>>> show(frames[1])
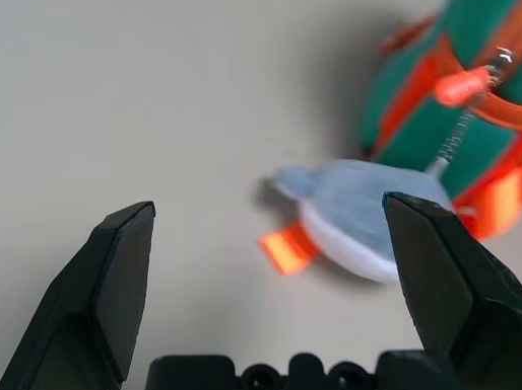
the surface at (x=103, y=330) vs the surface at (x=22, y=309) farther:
the surface at (x=22, y=309)
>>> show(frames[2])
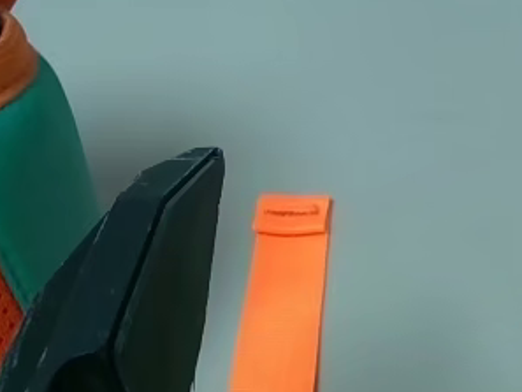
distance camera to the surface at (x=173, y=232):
9.9 cm
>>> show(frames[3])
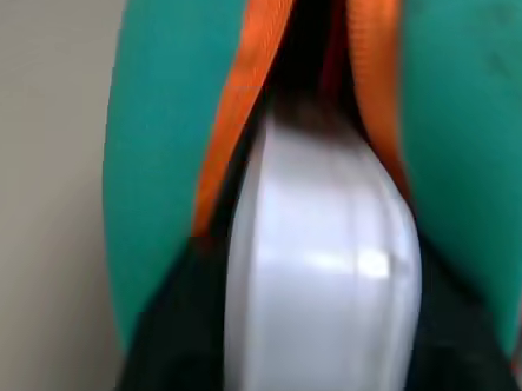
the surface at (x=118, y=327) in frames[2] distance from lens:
8.3 cm
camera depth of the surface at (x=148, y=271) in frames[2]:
9.1 cm
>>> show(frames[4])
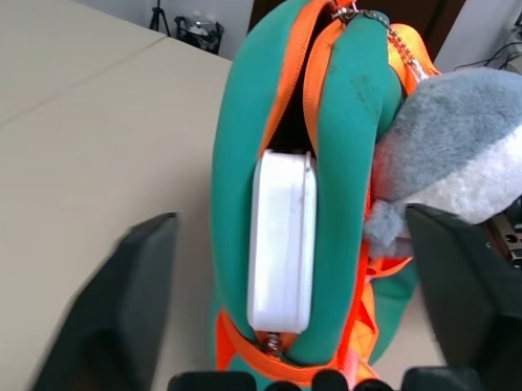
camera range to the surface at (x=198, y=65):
69.3 cm
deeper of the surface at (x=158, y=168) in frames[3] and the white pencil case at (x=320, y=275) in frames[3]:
the surface at (x=158, y=168) in frames[3]
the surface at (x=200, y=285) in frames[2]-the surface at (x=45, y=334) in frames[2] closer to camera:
the surface at (x=45, y=334) in frames[2]
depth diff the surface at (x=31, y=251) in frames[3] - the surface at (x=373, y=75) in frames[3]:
19.7 cm
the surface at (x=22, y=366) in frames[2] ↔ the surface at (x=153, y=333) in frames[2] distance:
1.7 cm
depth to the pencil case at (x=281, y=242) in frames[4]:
18.3 cm
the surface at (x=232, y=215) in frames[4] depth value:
19.4 cm
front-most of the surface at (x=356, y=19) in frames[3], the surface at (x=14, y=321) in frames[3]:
the surface at (x=356, y=19) in frames[3]
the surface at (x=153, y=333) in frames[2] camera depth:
9.1 cm
